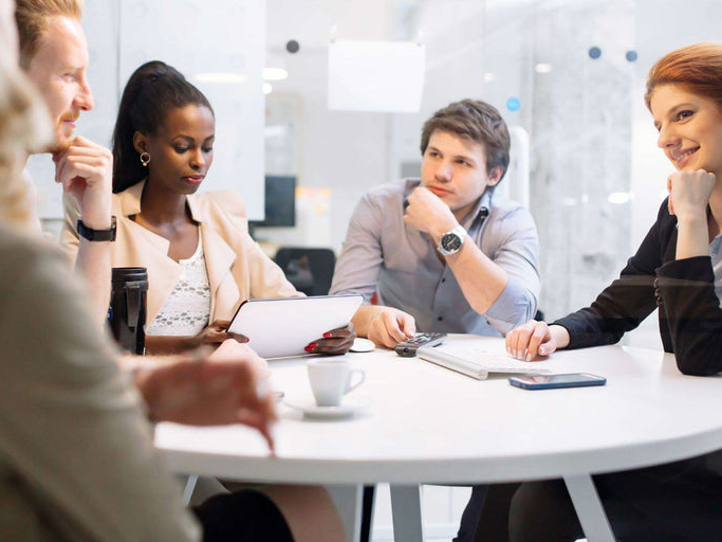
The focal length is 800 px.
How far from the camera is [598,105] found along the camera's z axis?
322 centimetres

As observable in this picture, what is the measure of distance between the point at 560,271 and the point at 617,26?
0.97 m

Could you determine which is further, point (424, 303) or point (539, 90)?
point (539, 90)

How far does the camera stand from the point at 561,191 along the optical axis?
135 inches

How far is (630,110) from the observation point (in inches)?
109

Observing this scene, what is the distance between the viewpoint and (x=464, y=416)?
120 centimetres

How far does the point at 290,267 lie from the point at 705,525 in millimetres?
2047

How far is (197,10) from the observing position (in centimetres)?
316

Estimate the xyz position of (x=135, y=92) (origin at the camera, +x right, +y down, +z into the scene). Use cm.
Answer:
(-64, -51, 223)

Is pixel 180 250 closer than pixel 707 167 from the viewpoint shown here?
No

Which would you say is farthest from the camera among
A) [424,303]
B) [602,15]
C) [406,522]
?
[602,15]

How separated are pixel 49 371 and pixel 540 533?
123 centimetres

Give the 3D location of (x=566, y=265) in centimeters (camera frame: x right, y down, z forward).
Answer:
(84, -2, 332)

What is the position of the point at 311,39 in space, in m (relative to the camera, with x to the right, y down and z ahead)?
(-0.21, -0.96, 3.30)

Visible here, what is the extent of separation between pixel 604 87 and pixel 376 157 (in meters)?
0.95

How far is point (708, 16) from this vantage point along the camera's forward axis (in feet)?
7.30

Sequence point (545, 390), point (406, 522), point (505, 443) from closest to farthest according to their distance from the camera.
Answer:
point (505, 443)
point (545, 390)
point (406, 522)

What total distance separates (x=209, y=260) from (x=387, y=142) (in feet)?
4.71

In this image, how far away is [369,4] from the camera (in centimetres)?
334

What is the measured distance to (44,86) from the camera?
67.0 inches

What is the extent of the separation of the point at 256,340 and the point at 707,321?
921mm

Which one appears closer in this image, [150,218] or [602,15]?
[150,218]

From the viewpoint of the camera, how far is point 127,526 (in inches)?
23.4
